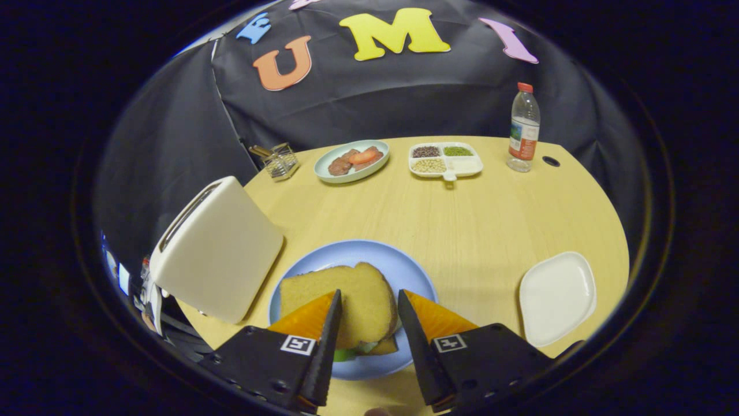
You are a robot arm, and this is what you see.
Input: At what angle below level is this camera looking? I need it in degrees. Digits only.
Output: 41
